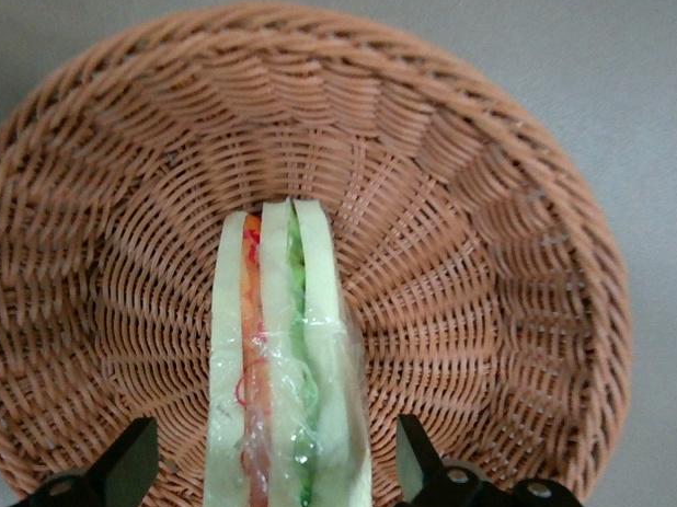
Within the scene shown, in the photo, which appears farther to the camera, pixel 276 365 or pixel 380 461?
pixel 380 461

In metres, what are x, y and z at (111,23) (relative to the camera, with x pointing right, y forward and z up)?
(-0.108, 0.201, 0.109)

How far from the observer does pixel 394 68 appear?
0.482ft

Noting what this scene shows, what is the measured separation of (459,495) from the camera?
0.318 feet

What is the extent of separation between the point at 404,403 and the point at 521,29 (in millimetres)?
188

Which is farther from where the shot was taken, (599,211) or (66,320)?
(66,320)

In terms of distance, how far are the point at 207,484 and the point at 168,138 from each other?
14.4 centimetres

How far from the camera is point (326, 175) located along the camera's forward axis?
0.20m

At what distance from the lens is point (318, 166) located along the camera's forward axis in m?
0.20

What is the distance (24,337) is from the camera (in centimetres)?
20.4

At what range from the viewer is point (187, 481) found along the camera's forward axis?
24.3 cm

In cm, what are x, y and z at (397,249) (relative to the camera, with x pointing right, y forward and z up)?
(2.8, 20.2, 0.2)

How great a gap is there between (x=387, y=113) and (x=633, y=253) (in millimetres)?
145

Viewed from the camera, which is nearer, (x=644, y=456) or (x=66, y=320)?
(x=66, y=320)

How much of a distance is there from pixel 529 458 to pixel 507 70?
179mm

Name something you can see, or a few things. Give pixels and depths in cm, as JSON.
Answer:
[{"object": "sandwich", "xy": [279, 349], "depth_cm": 14.7}, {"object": "basket", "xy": [477, 263], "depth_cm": 20.2}]

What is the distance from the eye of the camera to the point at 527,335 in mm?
196

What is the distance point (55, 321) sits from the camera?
213mm
